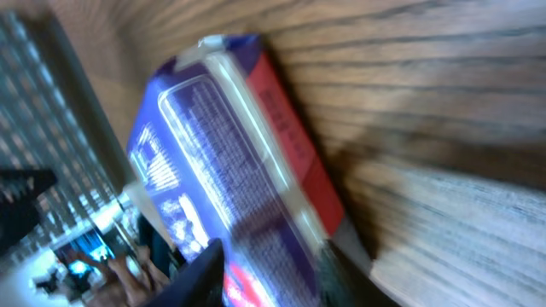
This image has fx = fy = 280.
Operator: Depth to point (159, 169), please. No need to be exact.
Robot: approx. 11 cm
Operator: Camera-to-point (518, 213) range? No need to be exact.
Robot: approx. 8 cm
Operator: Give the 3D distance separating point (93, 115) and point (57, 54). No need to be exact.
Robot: approx. 10 cm
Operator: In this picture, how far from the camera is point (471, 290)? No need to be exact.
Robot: approx. 10 cm
